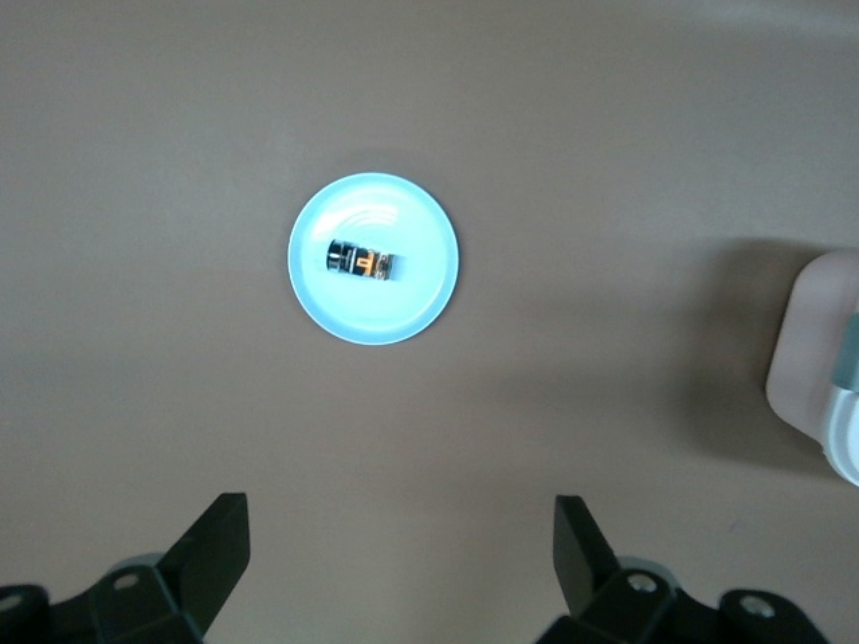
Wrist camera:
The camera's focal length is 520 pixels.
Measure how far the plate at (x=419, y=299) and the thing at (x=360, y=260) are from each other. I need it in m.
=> 0.080 m
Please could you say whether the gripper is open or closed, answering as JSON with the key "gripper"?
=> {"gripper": "open"}
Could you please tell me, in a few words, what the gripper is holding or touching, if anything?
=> Nothing at all.
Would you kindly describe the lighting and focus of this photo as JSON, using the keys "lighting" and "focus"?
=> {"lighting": "somewhat dim overall, with soft shadows and a bright glare on the blue dish", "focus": "mostly sharp"}
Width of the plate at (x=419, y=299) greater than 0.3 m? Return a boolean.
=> false
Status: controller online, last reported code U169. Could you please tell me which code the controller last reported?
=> The controller last reported code U169.
